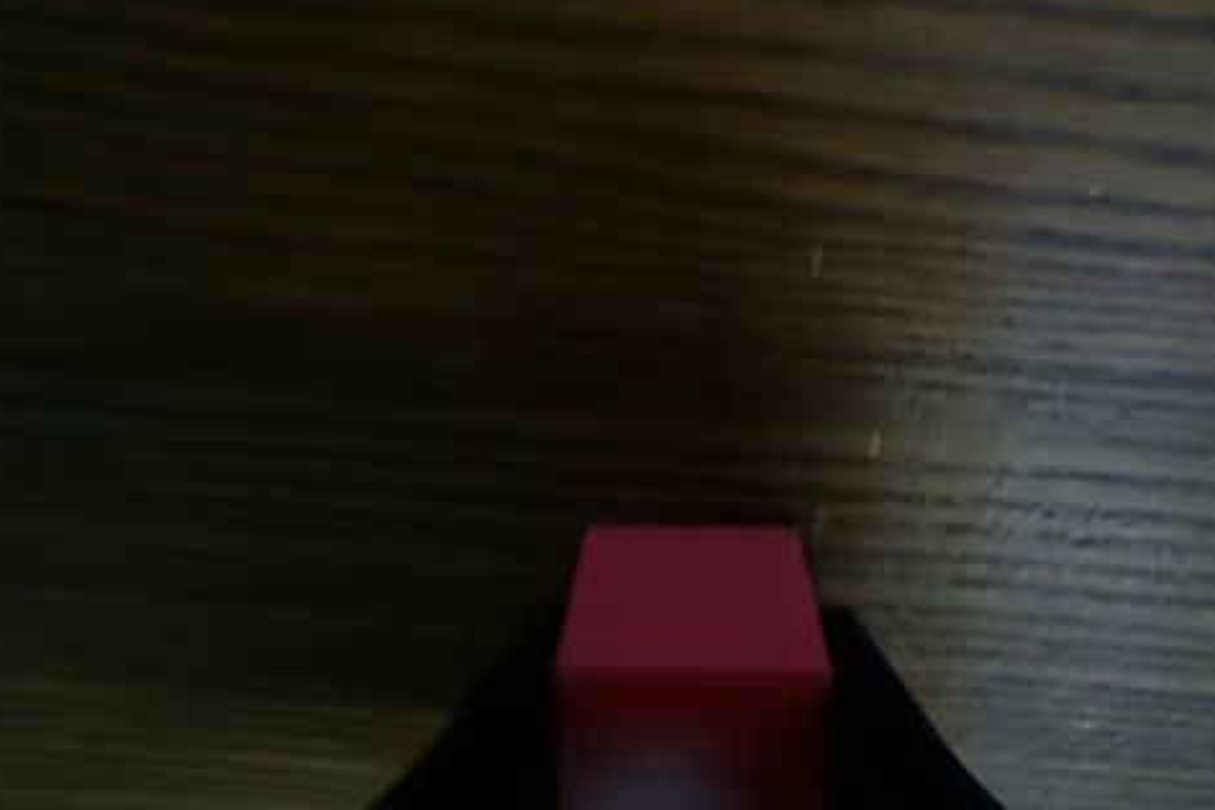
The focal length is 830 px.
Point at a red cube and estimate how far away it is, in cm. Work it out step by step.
Position in the image: (690, 654)
Edge pixels: (557, 667), (829, 667)
Size in pixels = 829 - 557 = 272 px
Physical size ~ 2.6 cm
Distance from the camera = focal length * physical size / size in pixels = 830 * 2.6 / 272 = 7.9 cm
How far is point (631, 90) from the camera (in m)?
0.089
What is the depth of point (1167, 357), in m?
0.096
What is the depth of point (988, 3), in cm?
8.6
